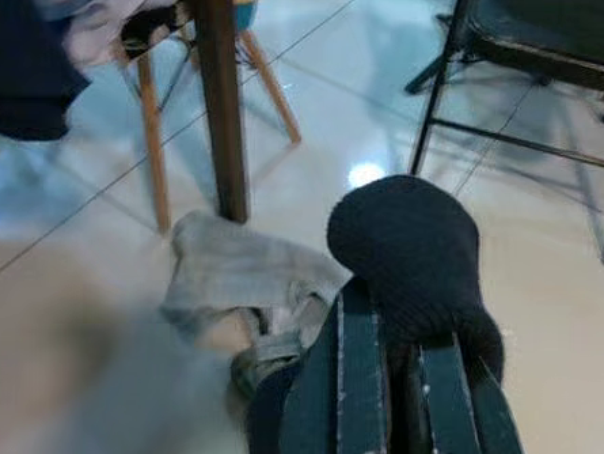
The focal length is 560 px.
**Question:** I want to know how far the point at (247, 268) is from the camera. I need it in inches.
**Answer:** It's 36.7 inches away.

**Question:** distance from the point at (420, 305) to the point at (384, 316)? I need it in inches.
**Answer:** ~0.2 inches

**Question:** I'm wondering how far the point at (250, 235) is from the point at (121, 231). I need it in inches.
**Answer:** They're about 10.2 inches apart.

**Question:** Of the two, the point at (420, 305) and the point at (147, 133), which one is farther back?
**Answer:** The point at (147, 133) is the more distant one.

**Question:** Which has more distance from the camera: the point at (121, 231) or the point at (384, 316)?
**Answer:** That would be the point at (121, 231).

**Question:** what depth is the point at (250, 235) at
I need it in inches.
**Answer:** 38.0 inches or so.

